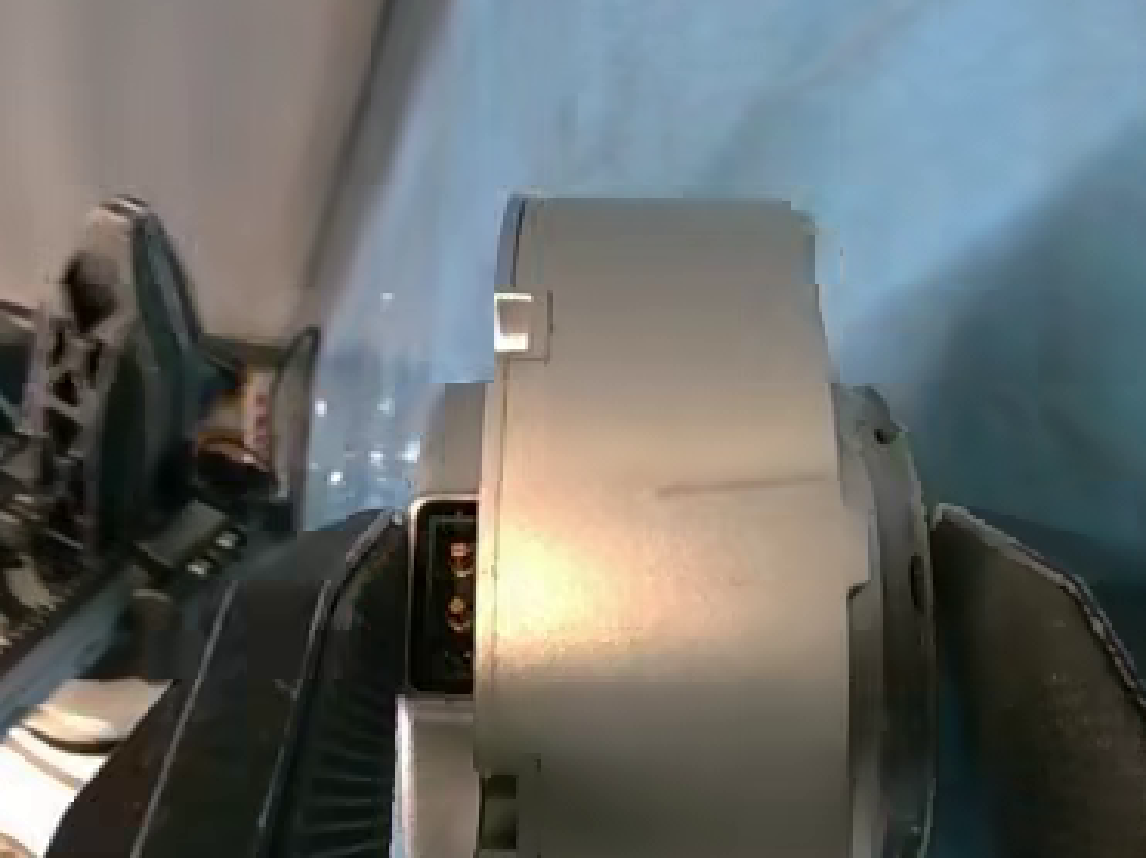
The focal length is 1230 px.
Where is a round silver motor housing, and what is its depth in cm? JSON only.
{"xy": [671, 788], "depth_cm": 8.2}
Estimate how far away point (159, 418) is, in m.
0.234
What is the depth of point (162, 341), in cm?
22.7
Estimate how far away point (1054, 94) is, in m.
0.134
